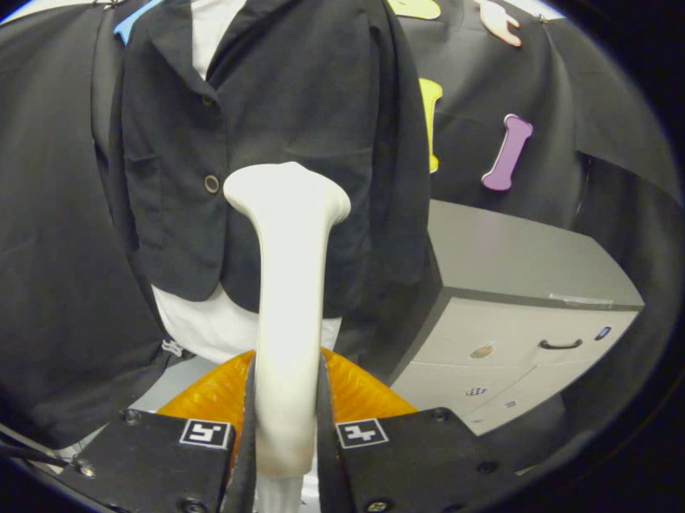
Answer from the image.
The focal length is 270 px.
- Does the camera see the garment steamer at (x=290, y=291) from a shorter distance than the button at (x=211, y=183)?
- Yes.
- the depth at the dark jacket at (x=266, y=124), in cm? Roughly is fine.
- Approx. 26 cm.
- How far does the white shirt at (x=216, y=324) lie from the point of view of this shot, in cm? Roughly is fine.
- Approx. 39 cm.
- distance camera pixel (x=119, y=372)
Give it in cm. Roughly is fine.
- Approx. 87 cm.
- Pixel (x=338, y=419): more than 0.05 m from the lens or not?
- Yes.
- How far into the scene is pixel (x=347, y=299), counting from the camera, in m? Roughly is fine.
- Approx. 0.36 m.
